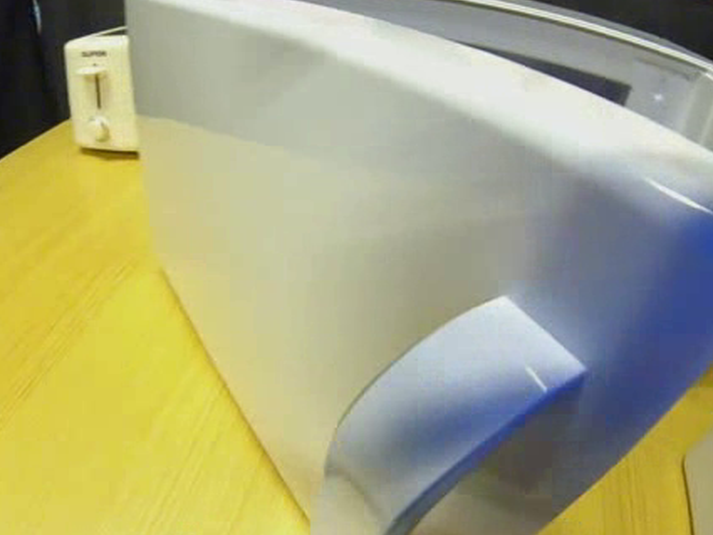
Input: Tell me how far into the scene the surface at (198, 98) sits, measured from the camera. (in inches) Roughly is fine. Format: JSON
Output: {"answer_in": 8}
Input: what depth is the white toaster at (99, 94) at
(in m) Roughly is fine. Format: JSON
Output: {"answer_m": 0.53}
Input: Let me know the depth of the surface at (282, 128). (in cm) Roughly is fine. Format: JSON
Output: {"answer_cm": 16}
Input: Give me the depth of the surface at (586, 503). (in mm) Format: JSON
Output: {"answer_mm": 274}
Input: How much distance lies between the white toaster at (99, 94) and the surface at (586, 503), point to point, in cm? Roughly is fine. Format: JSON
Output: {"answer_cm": 62}
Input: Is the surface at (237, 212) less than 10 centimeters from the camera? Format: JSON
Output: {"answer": false}
